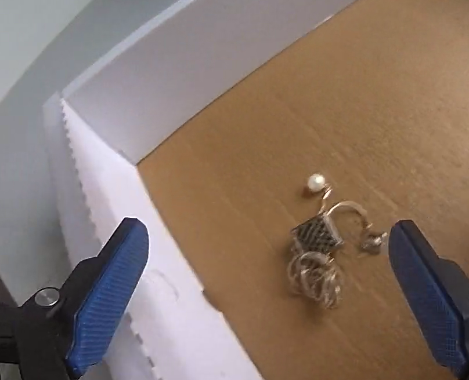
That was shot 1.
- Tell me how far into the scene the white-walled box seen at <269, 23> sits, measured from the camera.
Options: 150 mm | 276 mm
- 276 mm
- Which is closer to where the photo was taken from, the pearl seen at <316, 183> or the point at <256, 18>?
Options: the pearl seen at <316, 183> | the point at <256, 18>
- the pearl seen at <316, 183>
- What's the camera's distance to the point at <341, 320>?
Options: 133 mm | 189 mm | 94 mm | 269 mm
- 189 mm
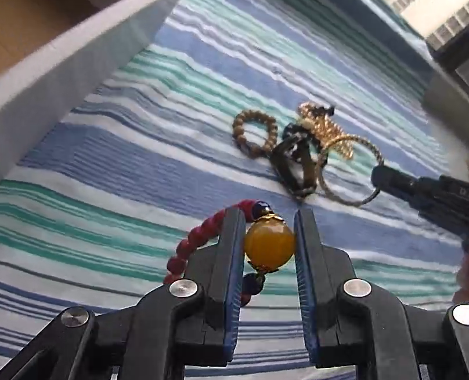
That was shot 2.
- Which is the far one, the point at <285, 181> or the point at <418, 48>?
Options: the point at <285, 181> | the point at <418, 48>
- the point at <418, 48>
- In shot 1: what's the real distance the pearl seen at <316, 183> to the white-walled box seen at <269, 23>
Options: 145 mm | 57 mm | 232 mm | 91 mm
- 145 mm
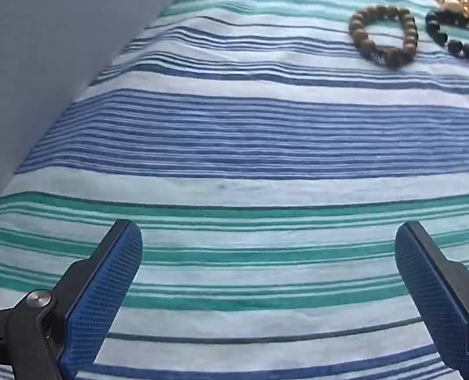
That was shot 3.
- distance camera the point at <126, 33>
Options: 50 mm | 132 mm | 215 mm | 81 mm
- 215 mm
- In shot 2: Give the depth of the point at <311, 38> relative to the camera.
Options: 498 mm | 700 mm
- 700 mm
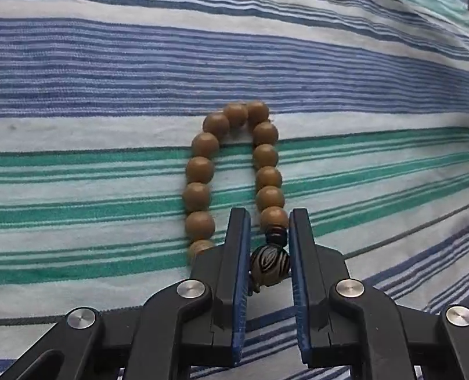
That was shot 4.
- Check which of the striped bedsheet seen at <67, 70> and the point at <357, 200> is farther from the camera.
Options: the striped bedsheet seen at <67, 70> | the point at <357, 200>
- the point at <357, 200>
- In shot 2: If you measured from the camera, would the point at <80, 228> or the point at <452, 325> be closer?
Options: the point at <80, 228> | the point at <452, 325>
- the point at <452, 325>
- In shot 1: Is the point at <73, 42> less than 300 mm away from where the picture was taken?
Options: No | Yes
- No
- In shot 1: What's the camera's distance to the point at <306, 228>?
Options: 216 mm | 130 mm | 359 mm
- 216 mm
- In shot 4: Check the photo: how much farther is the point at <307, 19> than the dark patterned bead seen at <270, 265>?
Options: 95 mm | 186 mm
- 95 mm
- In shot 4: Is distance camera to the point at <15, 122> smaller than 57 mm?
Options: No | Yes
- No
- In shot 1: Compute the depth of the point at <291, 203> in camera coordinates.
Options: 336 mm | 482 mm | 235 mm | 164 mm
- 235 mm
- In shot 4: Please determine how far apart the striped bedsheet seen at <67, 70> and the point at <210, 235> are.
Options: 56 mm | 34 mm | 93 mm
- 93 mm
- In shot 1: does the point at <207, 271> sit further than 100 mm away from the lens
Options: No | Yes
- Yes
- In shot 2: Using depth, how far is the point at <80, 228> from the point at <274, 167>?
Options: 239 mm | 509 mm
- 239 mm
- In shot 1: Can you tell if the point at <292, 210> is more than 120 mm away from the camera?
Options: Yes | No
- Yes
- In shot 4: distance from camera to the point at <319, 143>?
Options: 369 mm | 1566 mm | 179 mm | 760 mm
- 179 mm
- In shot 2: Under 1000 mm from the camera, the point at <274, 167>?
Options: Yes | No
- Yes
